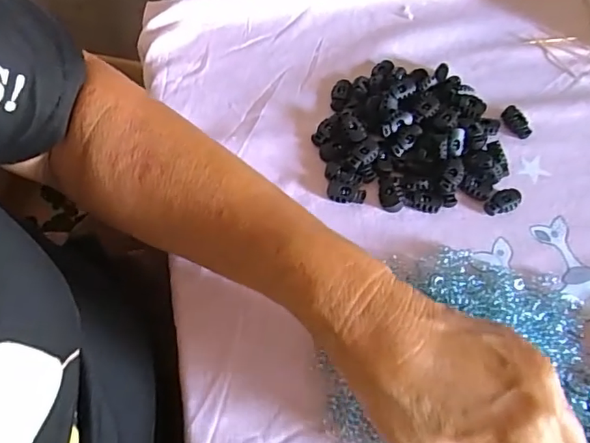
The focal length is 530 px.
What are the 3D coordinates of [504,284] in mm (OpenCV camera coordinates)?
(142, 43, 356)

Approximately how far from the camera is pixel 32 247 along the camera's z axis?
0.26m

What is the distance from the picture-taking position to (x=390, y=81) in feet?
1.41

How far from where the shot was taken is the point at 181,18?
18.28 inches

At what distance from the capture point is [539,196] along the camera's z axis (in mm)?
406

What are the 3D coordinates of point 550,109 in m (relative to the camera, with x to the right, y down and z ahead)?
(0.216, -0.094, 0.446)

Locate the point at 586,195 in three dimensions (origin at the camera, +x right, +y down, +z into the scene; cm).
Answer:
(22.4, -2.0, 40.7)

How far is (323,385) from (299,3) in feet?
1.10

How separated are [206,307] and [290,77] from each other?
0.21 m

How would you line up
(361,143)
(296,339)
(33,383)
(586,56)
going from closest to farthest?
1. (33,383)
2. (296,339)
3. (361,143)
4. (586,56)

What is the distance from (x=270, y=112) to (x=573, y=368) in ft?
0.92

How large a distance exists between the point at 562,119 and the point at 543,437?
30.6 centimetres

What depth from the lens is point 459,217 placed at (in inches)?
15.35

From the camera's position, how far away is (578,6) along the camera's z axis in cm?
51.5

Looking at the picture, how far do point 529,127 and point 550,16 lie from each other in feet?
0.52

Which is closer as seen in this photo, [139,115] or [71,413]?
[71,413]

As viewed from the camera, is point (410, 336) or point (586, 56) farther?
point (586, 56)

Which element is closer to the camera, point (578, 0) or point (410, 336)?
point (410, 336)

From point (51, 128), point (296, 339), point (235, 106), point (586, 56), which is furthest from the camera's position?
point (586, 56)

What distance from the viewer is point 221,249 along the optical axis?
0.27 metres

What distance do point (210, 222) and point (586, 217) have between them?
0.29 metres

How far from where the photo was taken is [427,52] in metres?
0.47

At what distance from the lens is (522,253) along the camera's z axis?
376mm
